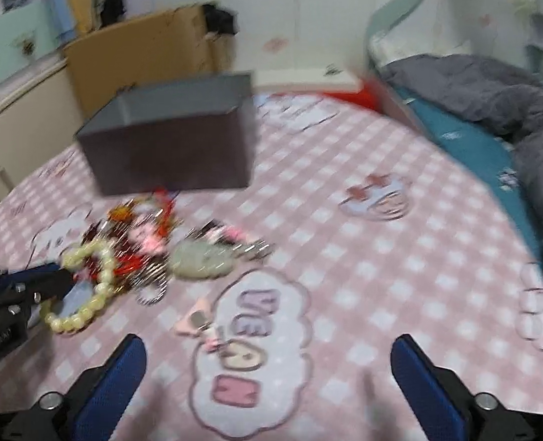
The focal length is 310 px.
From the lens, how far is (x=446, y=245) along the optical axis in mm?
187

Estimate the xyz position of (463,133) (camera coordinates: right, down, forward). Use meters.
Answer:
(0.652, -0.315, 0.879)

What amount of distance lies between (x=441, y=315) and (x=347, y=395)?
72 mm

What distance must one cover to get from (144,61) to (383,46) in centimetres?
112.8

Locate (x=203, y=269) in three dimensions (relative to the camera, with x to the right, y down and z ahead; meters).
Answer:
(-0.041, 0.030, 0.182)

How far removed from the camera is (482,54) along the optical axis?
1.309 meters

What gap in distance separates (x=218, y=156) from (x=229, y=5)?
1492 mm

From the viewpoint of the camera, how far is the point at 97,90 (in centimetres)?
88.0

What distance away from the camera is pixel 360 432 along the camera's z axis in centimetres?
11.1

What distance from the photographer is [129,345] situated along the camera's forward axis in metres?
0.093

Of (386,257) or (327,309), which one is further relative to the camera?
(386,257)

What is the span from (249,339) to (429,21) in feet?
5.963

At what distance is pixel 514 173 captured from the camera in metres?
0.721

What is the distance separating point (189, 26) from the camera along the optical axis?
85.5 cm

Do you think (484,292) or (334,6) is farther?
(334,6)

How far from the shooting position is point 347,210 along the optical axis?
21.7 cm

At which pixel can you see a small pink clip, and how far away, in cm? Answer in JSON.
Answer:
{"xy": [196, 323], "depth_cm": 15.9}

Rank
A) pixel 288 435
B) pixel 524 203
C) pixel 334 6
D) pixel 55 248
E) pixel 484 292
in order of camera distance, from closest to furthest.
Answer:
pixel 288 435 < pixel 484 292 < pixel 55 248 < pixel 524 203 < pixel 334 6
